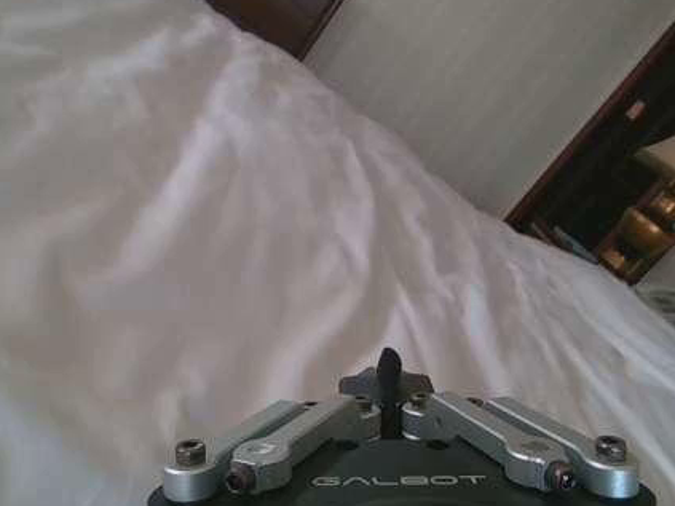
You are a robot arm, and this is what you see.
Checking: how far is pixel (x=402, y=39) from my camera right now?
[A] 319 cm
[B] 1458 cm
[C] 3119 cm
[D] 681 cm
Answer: A
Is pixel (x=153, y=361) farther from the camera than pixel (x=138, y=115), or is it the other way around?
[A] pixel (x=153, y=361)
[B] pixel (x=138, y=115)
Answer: B
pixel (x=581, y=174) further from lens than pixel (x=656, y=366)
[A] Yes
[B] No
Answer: A
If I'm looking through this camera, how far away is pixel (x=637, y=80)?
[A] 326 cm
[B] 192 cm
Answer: A
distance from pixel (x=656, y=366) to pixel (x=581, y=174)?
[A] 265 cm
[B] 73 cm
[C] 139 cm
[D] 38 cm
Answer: A
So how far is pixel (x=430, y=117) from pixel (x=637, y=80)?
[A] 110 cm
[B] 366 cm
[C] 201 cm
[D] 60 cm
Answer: A
